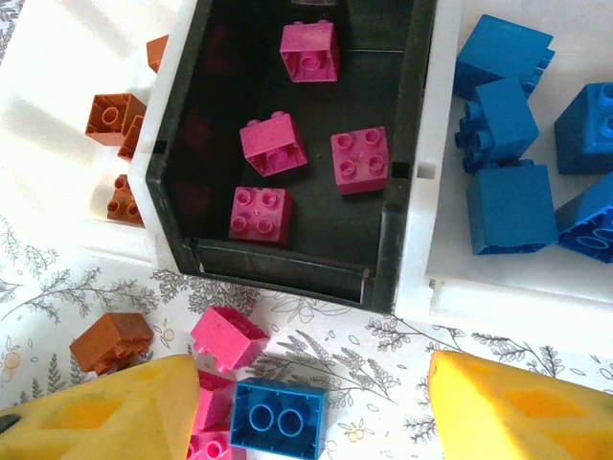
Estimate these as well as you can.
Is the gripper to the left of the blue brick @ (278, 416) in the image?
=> no
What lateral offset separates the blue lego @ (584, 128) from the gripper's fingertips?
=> 131 millimetres right
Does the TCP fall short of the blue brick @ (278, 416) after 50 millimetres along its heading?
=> yes
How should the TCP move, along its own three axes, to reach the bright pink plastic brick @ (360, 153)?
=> 29 millimetres right, 21 millimetres up, 142 millimetres forward
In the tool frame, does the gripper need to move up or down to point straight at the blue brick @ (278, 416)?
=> down
